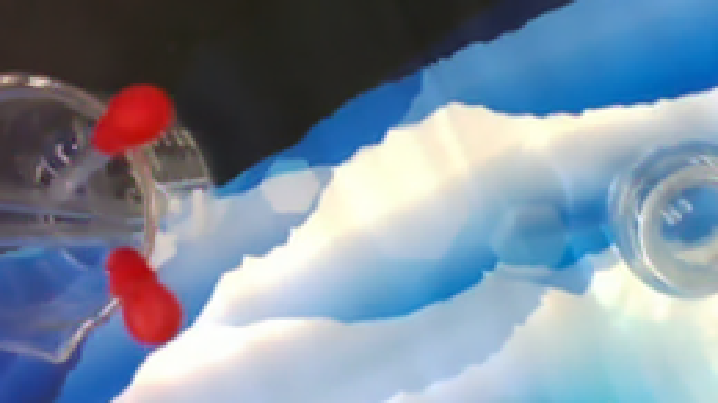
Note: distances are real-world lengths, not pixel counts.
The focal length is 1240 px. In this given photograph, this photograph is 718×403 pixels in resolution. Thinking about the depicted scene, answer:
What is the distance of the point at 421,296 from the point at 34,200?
0.126m

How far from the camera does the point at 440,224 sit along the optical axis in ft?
1.352

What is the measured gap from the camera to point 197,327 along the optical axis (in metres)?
0.425

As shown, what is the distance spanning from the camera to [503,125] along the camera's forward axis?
1.336ft

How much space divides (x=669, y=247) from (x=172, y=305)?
135 millimetres

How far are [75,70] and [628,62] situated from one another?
18.1 centimetres

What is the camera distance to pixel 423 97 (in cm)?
41.0

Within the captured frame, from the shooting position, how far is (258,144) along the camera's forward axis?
16.45 inches

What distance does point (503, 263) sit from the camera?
0.411m

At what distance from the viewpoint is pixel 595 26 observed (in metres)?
0.401

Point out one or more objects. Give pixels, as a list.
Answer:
- small clear glass bottle (689,216)

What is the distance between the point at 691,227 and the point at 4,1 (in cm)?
23.5

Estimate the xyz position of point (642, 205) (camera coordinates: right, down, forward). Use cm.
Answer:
(8.0, 0.1, 34.6)

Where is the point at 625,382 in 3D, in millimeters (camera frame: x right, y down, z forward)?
(89, 60, 409)

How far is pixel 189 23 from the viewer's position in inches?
16.42
